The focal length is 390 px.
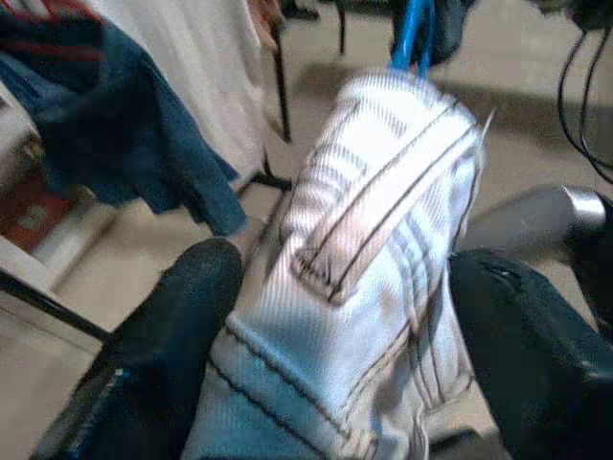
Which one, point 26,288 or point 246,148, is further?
point 246,148

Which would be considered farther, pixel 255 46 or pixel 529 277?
pixel 255 46

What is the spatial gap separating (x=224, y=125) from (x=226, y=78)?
0.323 feet

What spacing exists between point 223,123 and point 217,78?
95mm

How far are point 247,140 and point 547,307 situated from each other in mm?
877

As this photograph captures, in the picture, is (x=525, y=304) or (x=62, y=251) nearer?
(x=525, y=304)

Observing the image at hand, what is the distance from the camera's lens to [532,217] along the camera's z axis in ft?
1.238

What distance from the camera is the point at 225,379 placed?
7.7 cm

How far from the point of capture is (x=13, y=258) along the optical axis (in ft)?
2.811

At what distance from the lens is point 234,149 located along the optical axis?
0.888 m

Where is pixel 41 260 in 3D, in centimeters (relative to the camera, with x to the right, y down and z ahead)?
(-62.7, 6.9, 90.3)

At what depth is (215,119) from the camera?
0.844 meters

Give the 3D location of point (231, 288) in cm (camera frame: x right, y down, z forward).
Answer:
(-1.8, 1.3, 8.8)

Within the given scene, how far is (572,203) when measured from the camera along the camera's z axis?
14.51 inches

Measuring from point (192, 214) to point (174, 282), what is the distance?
75.0cm

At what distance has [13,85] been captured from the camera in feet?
1.747

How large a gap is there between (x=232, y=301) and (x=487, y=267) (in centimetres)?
5.7

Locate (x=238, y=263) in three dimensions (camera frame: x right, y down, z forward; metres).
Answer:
(-0.018, 0.008, 0.098)

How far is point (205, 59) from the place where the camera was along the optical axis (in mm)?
767

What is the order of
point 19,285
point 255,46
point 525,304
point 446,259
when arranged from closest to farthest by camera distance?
point 525,304 → point 446,259 → point 19,285 → point 255,46

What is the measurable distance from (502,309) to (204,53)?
812 mm

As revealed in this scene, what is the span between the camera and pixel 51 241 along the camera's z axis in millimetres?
927

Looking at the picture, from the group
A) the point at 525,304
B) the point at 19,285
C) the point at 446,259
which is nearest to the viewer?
the point at 525,304
